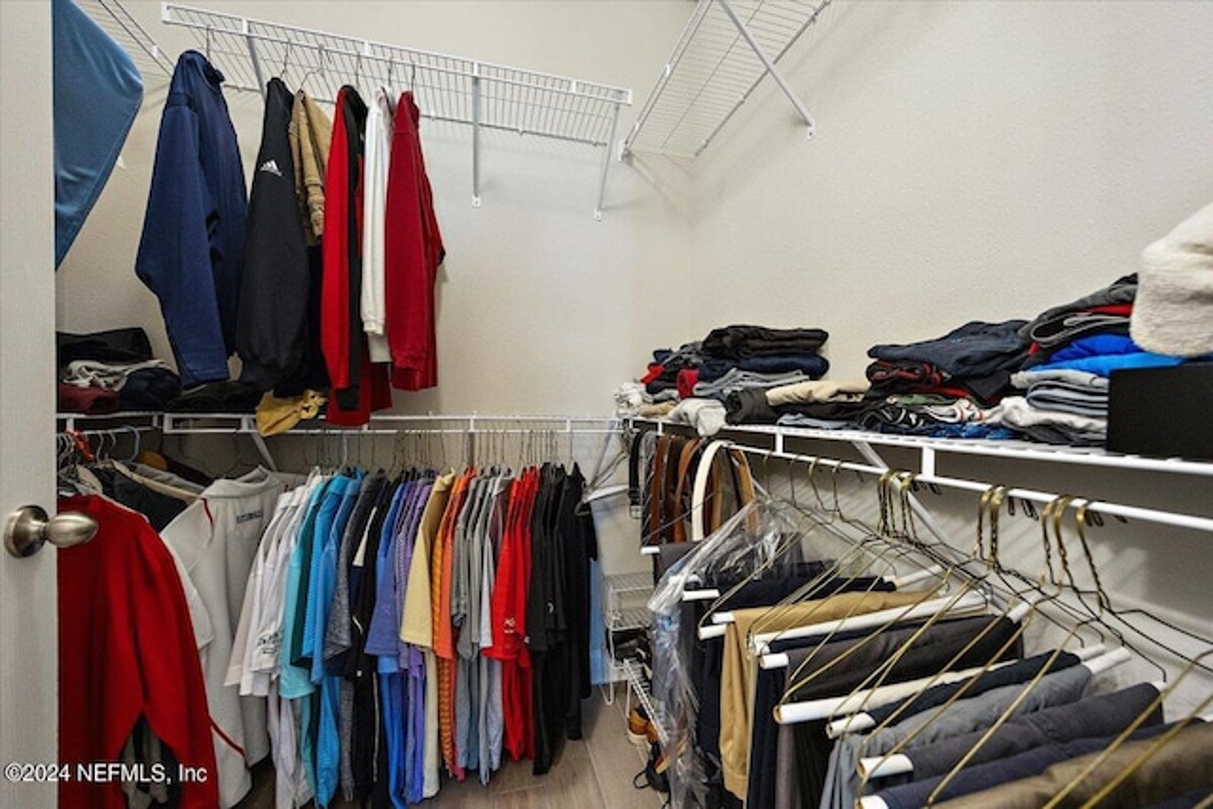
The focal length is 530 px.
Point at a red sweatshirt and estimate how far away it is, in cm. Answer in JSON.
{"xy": [410, 260], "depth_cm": 118.7}
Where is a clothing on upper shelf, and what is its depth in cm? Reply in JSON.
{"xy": [196, 222], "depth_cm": 110.7}
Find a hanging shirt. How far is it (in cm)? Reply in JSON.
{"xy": [347, 275], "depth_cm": 118.0}
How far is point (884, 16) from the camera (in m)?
1.057
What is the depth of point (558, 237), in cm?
177.4
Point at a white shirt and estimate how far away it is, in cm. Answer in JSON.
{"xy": [376, 222], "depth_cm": 120.2}
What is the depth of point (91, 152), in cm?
86.9
